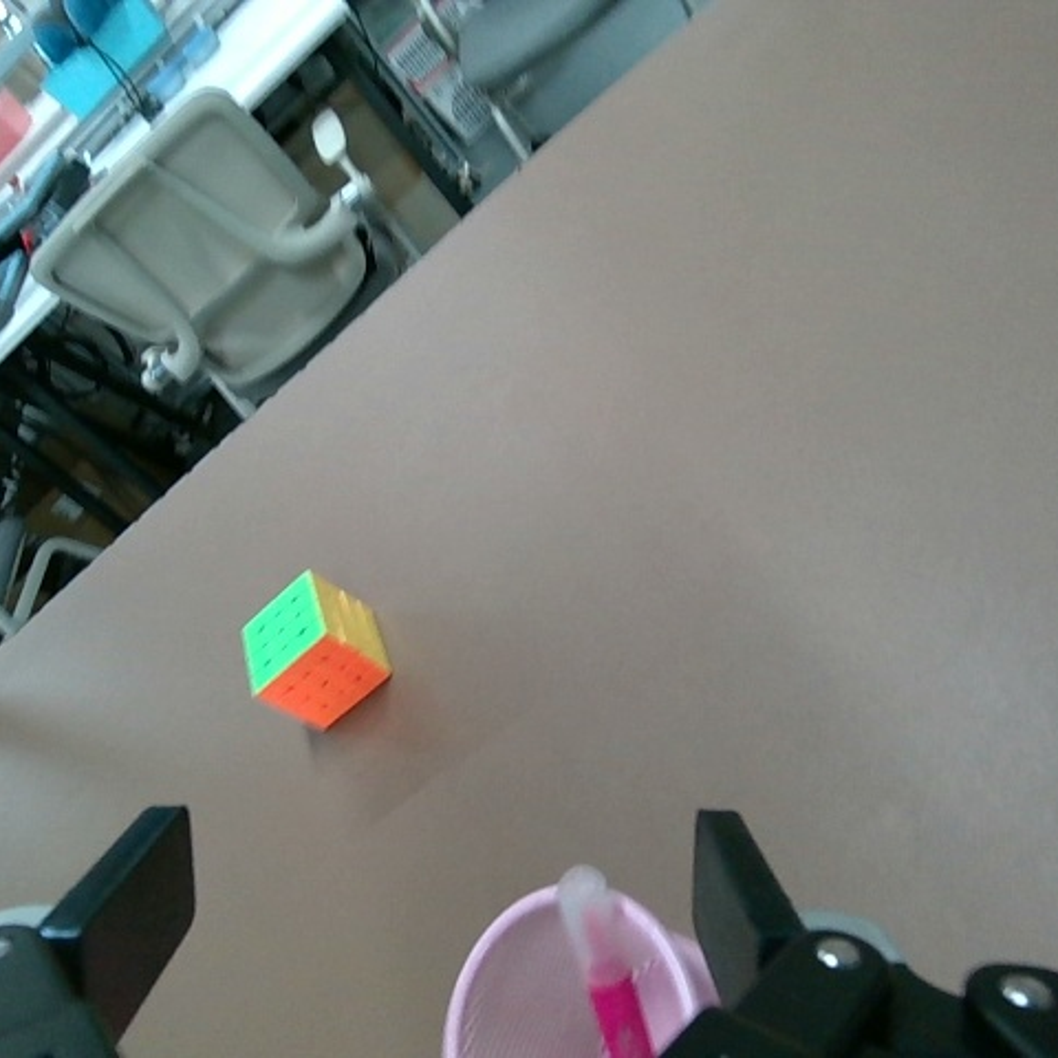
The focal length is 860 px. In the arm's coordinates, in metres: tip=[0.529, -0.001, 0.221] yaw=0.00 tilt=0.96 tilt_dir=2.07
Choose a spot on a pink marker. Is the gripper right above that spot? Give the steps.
Pink marker: pixel (591, 913)
Spot straight below the gripper: (820, 1038)
Gap right in the picture ≈ -0.033 m
Gap up in the picture ≈ 0.025 m
Picture right, in the arm's axes = (cos(yaw), sin(yaw)) = (cos(0.00), sin(0.00)) = (1.000, 0.000)
Picture up, in the arm's axes = (-sin(yaw), cos(yaw)) = (0.000, 1.000)
Move = gap right × picture right + gap up × picture up = -0.033 × (1.000, 0.000) + 0.025 × (0.000, 1.000) = (-0.033, 0.025) m
New position = tip + move = (0.529, -0.001) + (-0.033, 0.025) = (0.496, 0.024) m
Length of the move = √((-0.033)² + 0.025²) = 0.041 m
Lined up (within 0.02 m)? 0.041 ≥ 0.02, so no
